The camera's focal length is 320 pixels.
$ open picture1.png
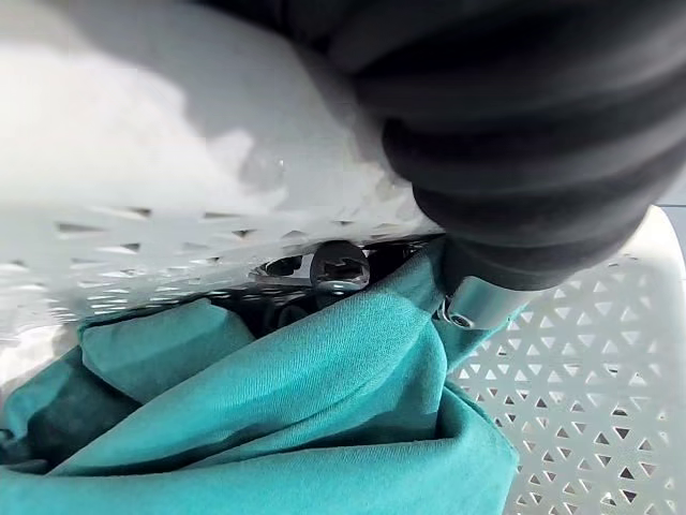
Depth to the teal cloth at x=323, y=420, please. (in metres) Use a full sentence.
The z-distance from the camera to the teal cloth at x=323, y=420 is 0.093 m.

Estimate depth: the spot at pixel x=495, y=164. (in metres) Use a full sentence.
Seen from the camera, the spot at pixel x=495, y=164 lies at a depth of 0.049 m.

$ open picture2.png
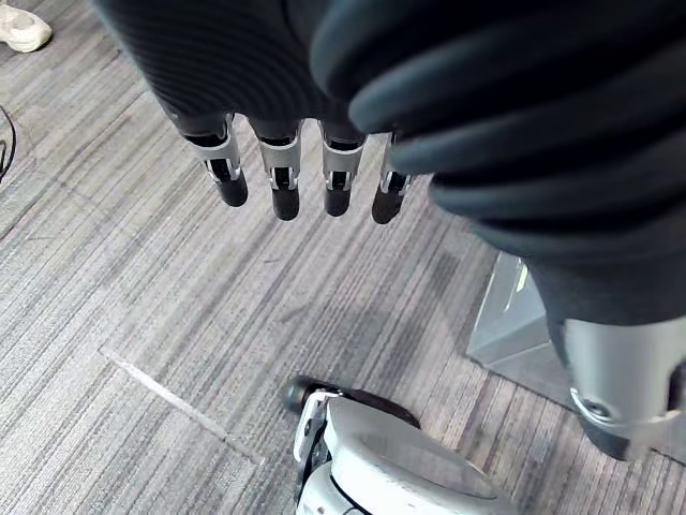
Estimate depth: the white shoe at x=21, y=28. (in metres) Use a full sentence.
The white shoe at x=21, y=28 has a depth from the camera of 0.779 m.

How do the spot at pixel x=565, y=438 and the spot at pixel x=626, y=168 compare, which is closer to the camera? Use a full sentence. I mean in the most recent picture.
Of the spot at pixel x=565, y=438 and the spot at pixel x=626, y=168, the shallower in depth is the spot at pixel x=626, y=168.

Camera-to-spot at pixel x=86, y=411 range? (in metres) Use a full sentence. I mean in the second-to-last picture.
In camera coordinates, the spot at pixel x=86, y=411 has a depth of 0.127 m.

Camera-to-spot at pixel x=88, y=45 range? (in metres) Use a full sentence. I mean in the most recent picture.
From the lens, the spot at pixel x=88, y=45 is about 0.760 m away.

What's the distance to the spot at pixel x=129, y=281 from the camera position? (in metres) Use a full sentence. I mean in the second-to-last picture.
The estimated depth of the spot at pixel x=129, y=281 from the camera is 0.085 m.

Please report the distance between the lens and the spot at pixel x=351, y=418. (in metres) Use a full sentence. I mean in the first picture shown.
The spot at pixel x=351, y=418 lies at roughly 0.097 m from the camera.

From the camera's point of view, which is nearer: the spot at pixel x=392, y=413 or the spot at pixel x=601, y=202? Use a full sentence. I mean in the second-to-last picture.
When the spot at pixel x=392, y=413 and the spot at pixel x=601, y=202 are compared by distance to the camera, the closer is the spot at pixel x=601, y=202.

